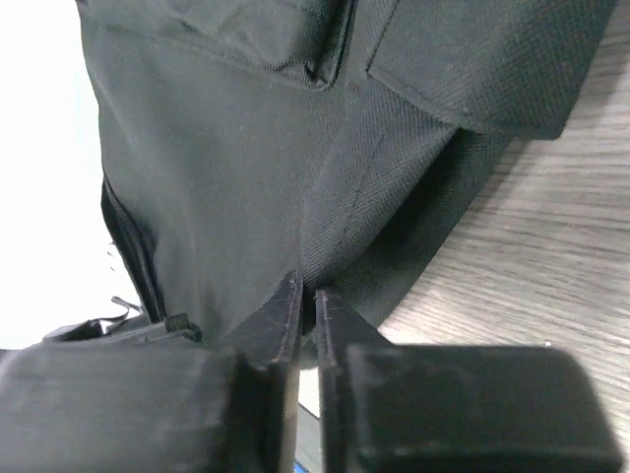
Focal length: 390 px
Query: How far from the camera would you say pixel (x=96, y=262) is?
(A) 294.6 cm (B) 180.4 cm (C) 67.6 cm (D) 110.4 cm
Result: (C)
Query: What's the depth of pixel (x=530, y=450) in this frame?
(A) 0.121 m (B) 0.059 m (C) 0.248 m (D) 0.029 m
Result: (D)
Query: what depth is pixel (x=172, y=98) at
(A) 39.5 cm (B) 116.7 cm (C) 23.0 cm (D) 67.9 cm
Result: (C)
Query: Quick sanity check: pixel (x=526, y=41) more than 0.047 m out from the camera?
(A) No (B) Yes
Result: (B)
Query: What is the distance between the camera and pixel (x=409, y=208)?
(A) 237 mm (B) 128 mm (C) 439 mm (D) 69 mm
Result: (B)
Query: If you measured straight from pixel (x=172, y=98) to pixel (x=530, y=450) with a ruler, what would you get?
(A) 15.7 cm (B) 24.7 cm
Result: (B)
